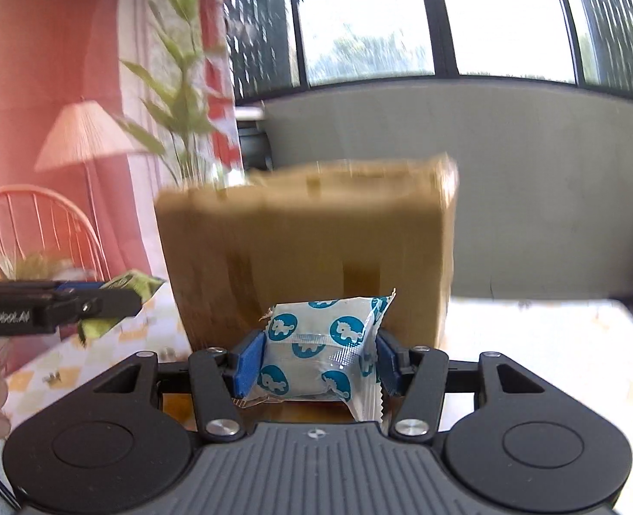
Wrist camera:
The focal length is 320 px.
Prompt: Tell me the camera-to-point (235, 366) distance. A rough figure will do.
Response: 0.1 m

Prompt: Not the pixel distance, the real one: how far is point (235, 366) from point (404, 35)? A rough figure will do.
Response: 1.7 m

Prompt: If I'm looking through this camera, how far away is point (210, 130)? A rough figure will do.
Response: 0.8 m

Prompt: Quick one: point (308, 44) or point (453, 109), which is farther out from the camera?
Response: Point (308, 44)

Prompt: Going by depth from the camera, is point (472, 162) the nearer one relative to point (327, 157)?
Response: Yep

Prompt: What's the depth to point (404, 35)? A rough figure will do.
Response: 1.3 m

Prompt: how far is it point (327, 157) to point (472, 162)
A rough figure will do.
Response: 0.7 m

